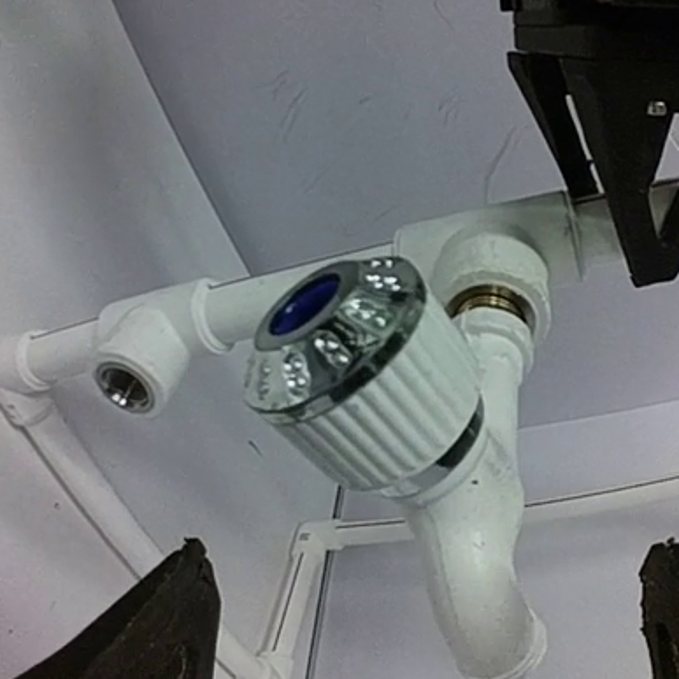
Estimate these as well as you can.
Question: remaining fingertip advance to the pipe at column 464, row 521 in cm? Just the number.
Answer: 1.8

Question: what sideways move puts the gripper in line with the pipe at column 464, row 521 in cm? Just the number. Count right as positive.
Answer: 0.5

